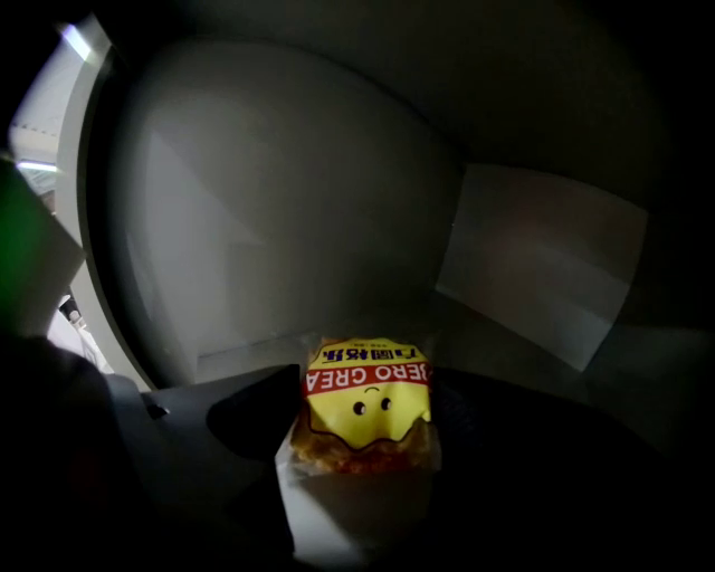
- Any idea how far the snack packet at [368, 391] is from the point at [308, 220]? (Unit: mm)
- Approximately 115 millimetres.
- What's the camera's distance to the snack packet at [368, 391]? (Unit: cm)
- Approximately 6.7 centimetres.
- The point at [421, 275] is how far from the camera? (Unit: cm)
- Approximately 26.0 centimetres.
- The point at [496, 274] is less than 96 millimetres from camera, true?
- No.
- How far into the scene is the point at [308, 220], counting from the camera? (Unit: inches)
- Approximately 4.6 inches.
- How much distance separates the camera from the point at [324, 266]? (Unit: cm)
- Approximately 14.2 centimetres.
